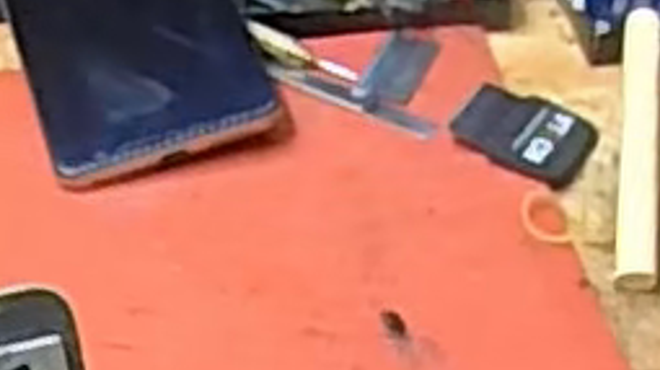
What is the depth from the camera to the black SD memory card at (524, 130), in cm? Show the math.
Opposite edges: (463, 106), (584, 166)
True size across the line of sight: about 4.4 cm
Size in the image = sqrt((584 - 463)^2 + (166 - 106)^2) = 135 px
Focal length: about 1590 px
Distance from the camera = focal length * true size / size in the image = 1590 * 4.4 / 135 = 51.8 cm
